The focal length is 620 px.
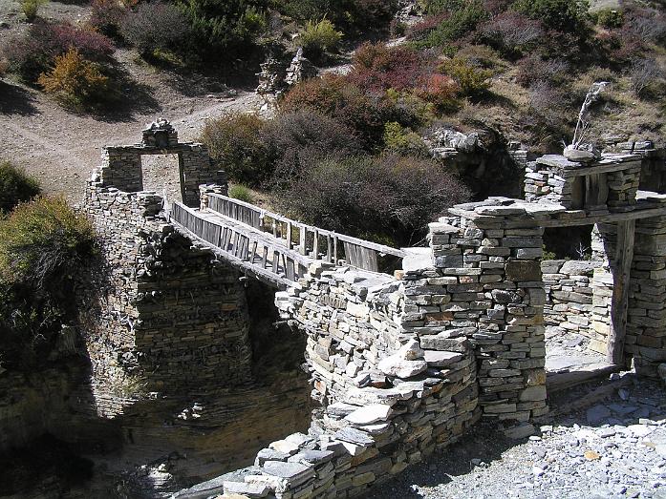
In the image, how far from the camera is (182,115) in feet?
87.2

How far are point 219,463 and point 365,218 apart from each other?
829 centimetres

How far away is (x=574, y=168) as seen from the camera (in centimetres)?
735

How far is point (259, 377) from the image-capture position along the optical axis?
16673mm

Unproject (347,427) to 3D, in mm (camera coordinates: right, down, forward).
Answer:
(139, 1733, 5992)

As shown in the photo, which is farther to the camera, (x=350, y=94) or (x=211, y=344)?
(x=350, y=94)

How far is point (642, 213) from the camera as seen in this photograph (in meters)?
7.81

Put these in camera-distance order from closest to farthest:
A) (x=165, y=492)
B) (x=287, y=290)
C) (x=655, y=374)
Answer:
(x=655, y=374) → (x=287, y=290) → (x=165, y=492)

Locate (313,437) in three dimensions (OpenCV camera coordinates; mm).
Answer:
(-180, 1768, 5805)

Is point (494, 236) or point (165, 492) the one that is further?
point (165, 492)

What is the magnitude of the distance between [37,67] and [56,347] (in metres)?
15.7

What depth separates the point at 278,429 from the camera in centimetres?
1697

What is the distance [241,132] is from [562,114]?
1453cm

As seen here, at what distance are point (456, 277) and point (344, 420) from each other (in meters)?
2.09

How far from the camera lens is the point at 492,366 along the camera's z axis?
7120 millimetres

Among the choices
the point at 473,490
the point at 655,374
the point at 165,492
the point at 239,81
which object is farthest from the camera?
the point at 239,81

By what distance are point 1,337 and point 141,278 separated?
13.4ft

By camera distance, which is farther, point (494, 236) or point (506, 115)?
point (506, 115)

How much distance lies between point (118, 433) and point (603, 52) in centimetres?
2974

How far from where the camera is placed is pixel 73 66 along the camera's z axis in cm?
2551

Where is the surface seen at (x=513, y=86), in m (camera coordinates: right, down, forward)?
(8.50, -7.69, 29.07)

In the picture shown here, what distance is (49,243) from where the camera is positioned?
626 inches

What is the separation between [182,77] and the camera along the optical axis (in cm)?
2951
